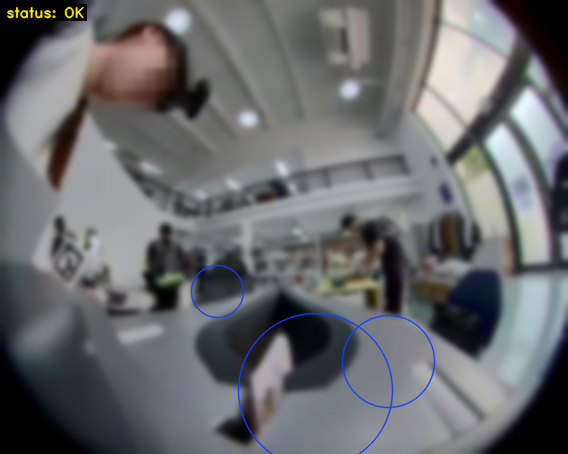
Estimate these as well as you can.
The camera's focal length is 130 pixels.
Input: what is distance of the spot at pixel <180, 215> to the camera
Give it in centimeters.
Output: The depth at the spot at pixel <180, 215> is 451 centimetres.
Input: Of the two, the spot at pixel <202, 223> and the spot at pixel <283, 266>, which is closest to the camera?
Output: In the comparison between the spot at pixel <202, 223> and the spot at pixel <283, 266>, the closer to the camera is the spot at pixel <283, 266>.
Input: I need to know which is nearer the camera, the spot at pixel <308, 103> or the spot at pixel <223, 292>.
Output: Of the spot at pixel <308, 103> and the spot at pixel <223, 292>, the shallower in depth is the spot at pixel <223, 292>.
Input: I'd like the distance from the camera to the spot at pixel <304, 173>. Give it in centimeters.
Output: Seen from the camera, the spot at pixel <304, 173> lies at a depth of 393 centimetres.
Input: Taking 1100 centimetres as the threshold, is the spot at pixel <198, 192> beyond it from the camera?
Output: no
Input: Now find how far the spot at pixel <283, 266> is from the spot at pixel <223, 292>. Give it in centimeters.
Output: The distance separating the spot at pixel <223, 292> and the spot at pixel <283, 266> is roughly 259 centimetres.
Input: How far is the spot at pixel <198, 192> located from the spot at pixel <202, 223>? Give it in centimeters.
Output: From the spot at pixel <198, 192> to the spot at pixel <202, 223> it is 399 centimetres.
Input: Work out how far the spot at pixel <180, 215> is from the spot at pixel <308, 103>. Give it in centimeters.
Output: A string stretched from the spot at pixel <180, 215> to the spot at pixel <308, 103> would measure 626 centimetres.
